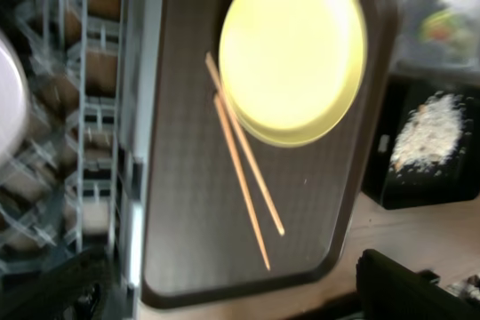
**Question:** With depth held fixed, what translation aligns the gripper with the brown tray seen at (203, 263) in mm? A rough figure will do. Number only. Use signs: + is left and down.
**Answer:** [37, 190]

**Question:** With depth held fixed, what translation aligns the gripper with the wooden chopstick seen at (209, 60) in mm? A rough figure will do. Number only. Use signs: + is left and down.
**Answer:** [24, -35]

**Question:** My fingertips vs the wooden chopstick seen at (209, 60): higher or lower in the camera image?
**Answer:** lower

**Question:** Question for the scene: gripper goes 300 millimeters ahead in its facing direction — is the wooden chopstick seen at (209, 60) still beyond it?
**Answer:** no

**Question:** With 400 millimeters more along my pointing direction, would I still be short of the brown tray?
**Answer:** no

